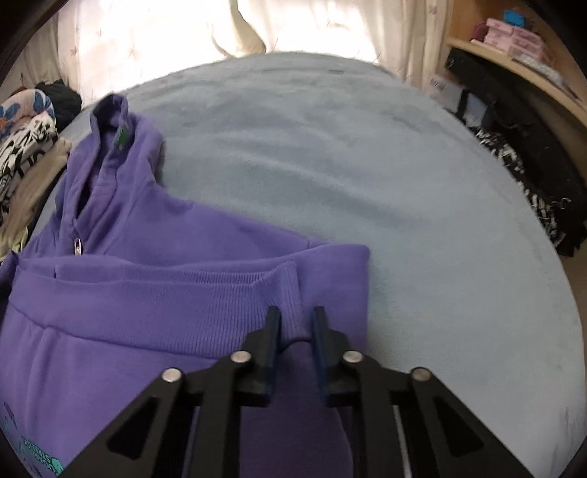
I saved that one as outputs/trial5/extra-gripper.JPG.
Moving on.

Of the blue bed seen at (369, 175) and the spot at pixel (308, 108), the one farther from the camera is the spot at pixel (308, 108).
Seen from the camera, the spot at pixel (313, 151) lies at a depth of 24 cm.
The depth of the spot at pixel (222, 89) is 40 cm.
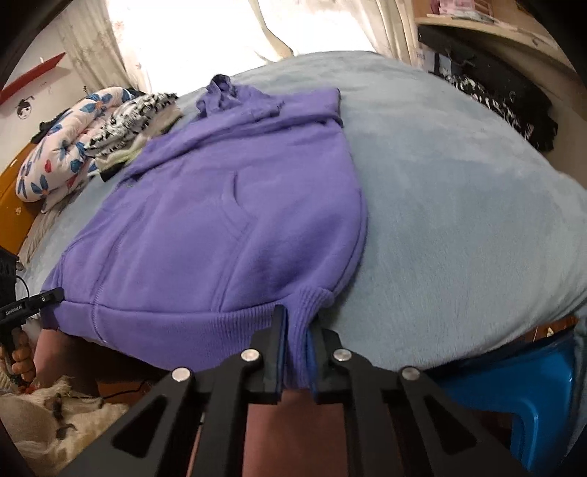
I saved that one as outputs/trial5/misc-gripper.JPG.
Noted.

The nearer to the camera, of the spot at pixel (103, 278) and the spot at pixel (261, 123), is the spot at pixel (103, 278).
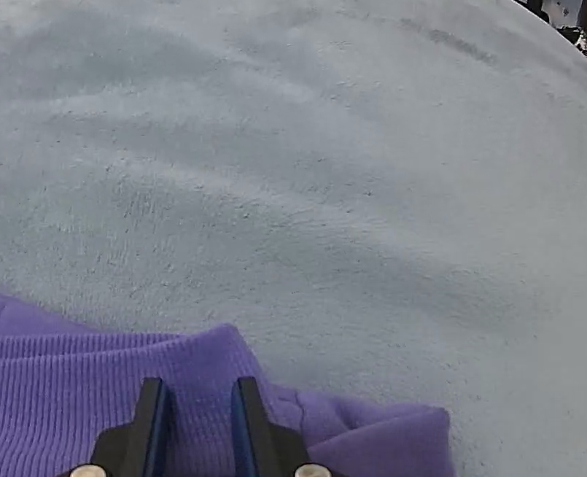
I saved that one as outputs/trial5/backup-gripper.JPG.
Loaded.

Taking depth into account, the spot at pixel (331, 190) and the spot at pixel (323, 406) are 9 cm apart.
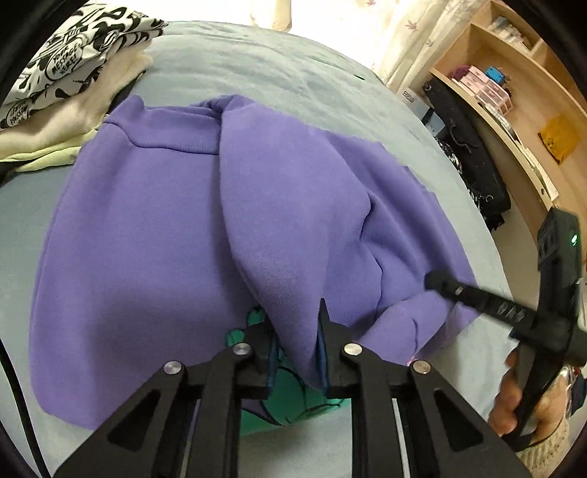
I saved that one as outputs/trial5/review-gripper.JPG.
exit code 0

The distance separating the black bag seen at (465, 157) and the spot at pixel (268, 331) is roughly 112 cm.
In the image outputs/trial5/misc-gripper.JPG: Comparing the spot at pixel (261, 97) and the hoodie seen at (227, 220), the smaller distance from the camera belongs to the hoodie seen at (227, 220).
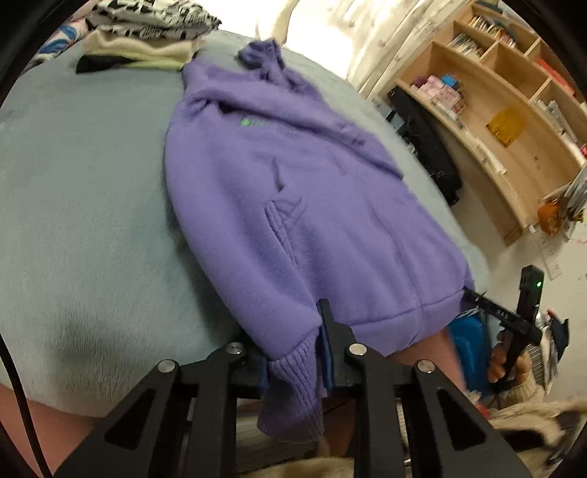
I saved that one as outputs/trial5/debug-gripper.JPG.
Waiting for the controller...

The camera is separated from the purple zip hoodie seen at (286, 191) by 18 cm.
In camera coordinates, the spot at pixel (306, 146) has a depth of 30 cm.
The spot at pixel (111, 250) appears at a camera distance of 10 cm.
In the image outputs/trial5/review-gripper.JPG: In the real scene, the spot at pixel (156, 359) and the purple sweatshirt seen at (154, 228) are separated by 9 cm, point to point.
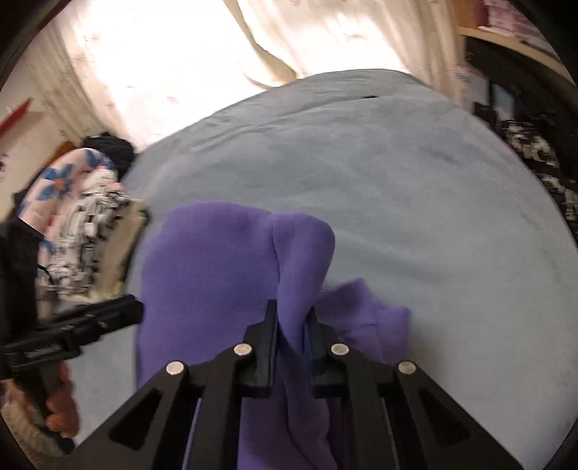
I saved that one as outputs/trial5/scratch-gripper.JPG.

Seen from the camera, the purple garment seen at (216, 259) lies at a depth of 14 cm.
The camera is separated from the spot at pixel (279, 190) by 37 cm.
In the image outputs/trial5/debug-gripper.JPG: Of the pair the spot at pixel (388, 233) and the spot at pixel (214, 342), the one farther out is the spot at pixel (388, 233).
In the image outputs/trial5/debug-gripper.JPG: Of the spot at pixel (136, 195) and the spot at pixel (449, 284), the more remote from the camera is the spot at pixel (449, 284).
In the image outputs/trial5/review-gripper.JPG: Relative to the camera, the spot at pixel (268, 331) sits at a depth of 9 cm.
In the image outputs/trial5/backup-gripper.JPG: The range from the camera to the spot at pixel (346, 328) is 14 cm.
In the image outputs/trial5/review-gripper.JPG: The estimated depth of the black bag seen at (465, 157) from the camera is 74 cm.
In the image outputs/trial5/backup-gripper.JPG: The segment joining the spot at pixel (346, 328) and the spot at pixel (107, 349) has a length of 7 cm.
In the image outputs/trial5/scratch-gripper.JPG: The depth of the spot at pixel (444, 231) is 23 cm.
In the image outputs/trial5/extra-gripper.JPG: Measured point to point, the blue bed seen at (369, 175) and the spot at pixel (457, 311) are 15 cm apart.
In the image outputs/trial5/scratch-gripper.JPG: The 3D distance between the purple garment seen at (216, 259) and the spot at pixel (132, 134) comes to 133 cm.
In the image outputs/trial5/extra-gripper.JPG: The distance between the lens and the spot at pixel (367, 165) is 23 cm.
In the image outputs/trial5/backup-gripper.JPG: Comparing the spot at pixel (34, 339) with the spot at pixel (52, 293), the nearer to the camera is the spot at pixel (34, 339).
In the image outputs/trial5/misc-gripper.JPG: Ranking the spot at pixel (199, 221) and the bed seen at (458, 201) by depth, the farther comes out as the spot at pixel (199, 221).
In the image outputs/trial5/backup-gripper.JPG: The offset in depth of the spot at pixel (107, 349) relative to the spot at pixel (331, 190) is -7 cm.
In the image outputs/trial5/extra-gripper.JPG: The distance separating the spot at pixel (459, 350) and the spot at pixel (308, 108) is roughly 36 cm.
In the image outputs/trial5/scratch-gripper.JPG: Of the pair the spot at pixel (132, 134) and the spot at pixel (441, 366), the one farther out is the spot at pixel (132, 134).
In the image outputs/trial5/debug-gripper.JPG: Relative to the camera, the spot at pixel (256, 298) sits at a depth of 10 cm.
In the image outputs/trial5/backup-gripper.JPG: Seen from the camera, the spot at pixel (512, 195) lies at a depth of 20 cm.
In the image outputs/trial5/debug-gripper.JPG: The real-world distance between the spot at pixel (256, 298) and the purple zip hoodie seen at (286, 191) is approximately 11 cm.
